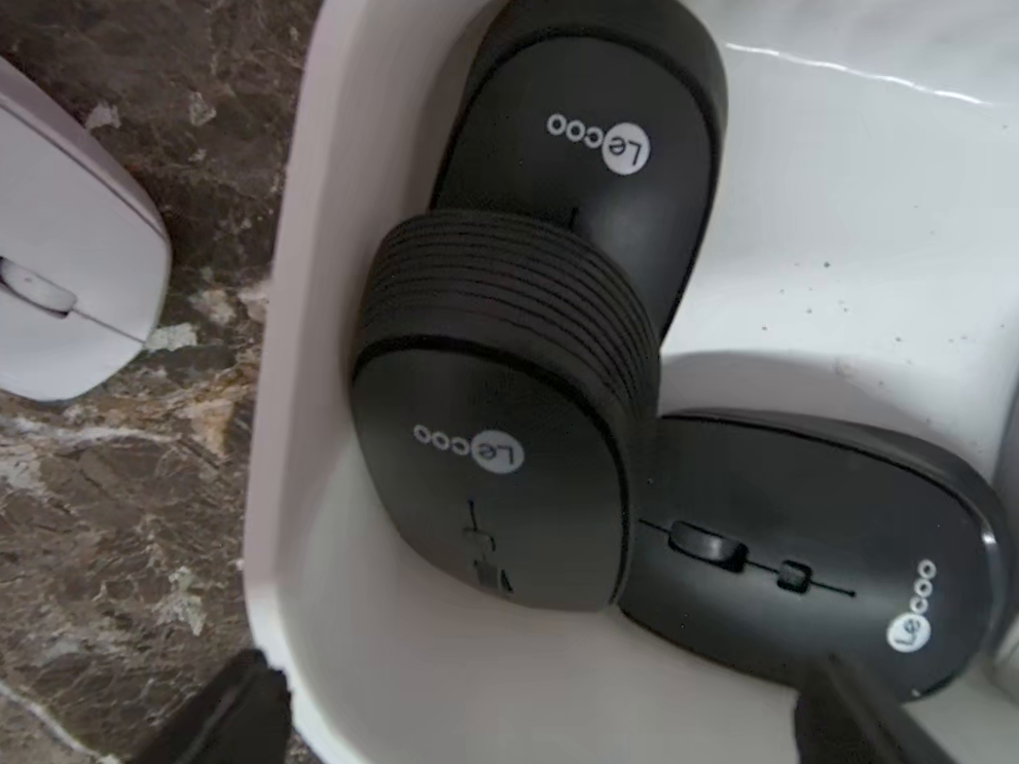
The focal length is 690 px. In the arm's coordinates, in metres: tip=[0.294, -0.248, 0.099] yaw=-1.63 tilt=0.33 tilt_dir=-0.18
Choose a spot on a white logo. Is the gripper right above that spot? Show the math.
White logo: at (493, 445)
Spot straight below the gripper: (535, 549)
Offset right in the image ~ -0.007 m
Offset up in the image ~ 0.023 m
Image right, in the arm's axes = (cos(yaw), sin(yaw)) = (cos(-1.63), sin(-1.63)) = (-0.059, -0.998)
Image up, in the arm's axes = (-sin(yaw), cos(yaw)) = (0.998, -0.059)
Move = offset right * image right + offset up * image up = -0.007 * (-0.059, -0.998) + 0.023 * (0.998, -0.059) = (0.023, 0.006) m
Goal = tip + move = (0.294, -0.248) + (0.023, 0.006) = (0.317, -0.242) m
Length of the move = sqrt(0.023**2 + 0.006**2) = 0.024 m
Lined up (within 0.02 m)? 0.024 >= 0.02, so no
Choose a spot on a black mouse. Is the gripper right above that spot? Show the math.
Black mouse: at (822, 532)
Spot straight below the gripper: (535, 549)
Offset right in the image ~ 0.065 m
Offset up in the image ~ -0.008 m (measured in the arm's xy plane; from this camera angle, the point appears above the landing spot)
Image right, in the arm's axes = (cos(yaw), sin(yaw)) = (cos(-1.63), sin(-1.63)) = (-0.059, -0.998)
Image up, in the arm's axes = (-sin(yaw), cos(yaw)) = (0.998, -0.059)
Move = offset right * image right + offset up * image up = 0.065 * (-0.059, -0.998) + (-0.008) * (0.998, -0.059) = (-0.012, -0.064) m
Goal = tip + move = (0.294, -0.248) + (-0.012, -0.064) = (0.282, -0.312) m
Length of the move = sqrt((-0.012)**2 + (-0.064)**2) = 0.065 m
Lined up (within 0.02 m)? 0.065 >= 0.02, so no
